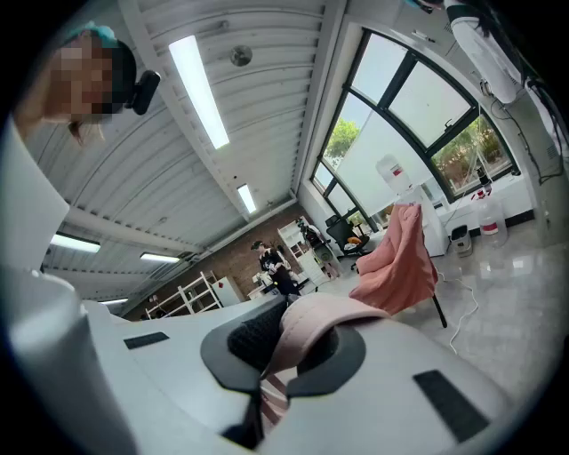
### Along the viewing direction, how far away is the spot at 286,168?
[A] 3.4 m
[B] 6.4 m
A

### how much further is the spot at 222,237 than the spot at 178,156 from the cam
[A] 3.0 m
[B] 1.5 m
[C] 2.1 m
A

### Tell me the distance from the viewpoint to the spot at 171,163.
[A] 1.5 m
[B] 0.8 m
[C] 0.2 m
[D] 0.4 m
A

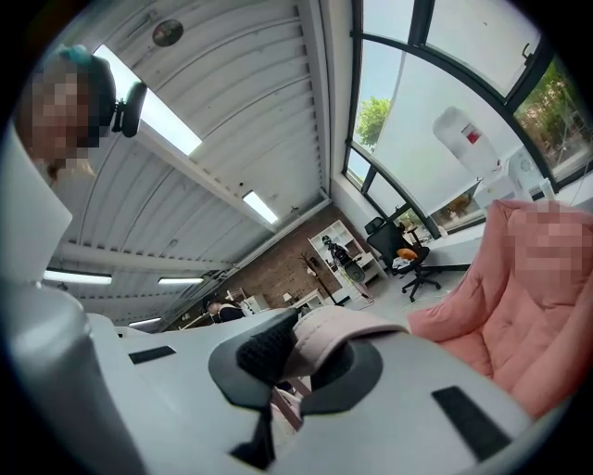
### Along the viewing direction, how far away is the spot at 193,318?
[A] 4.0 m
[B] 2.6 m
A

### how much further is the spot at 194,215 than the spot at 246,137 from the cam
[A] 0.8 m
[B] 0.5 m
B

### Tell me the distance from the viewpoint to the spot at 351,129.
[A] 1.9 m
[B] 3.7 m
A

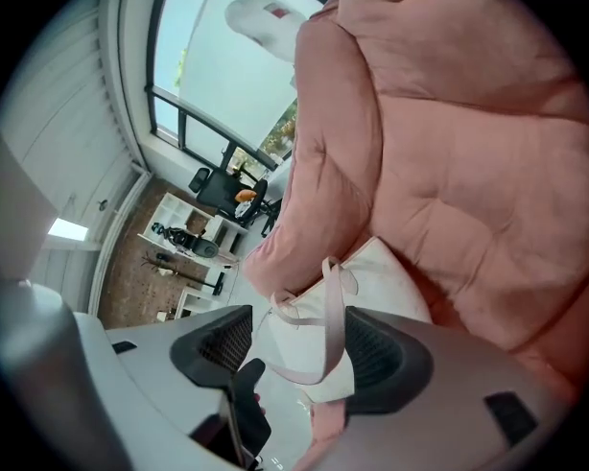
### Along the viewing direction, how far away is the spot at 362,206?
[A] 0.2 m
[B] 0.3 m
B

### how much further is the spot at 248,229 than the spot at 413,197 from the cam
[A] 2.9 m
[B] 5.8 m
A

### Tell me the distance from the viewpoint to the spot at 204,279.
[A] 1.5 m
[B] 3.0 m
B

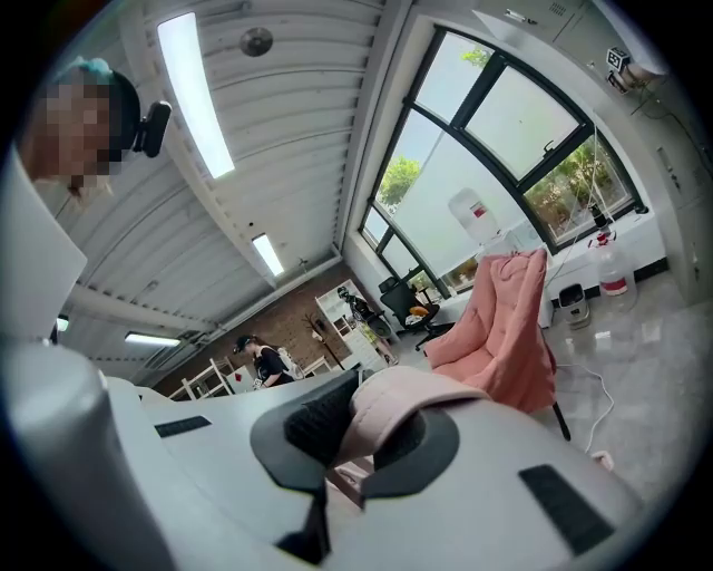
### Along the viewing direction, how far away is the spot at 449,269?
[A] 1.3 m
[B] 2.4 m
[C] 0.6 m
B

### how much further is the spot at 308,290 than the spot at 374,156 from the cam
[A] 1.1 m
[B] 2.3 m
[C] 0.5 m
B

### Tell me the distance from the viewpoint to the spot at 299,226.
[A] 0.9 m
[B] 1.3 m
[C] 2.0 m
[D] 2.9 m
D

